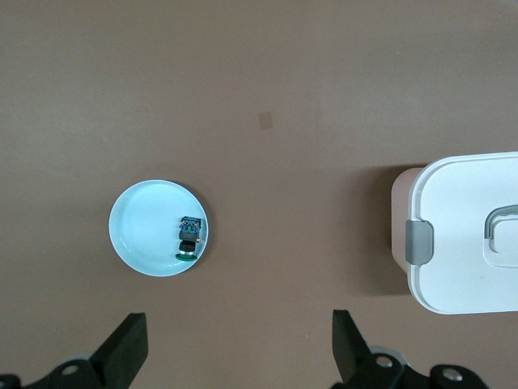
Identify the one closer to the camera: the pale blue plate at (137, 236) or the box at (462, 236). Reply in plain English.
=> From the camera's viewpoint, the closer of the pale blue plate at (137, 236) and the box at (462, 236) is the box.
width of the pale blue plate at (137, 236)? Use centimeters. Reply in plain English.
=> The width of the pale blue plate at (137, 236) is 18.6 cm.
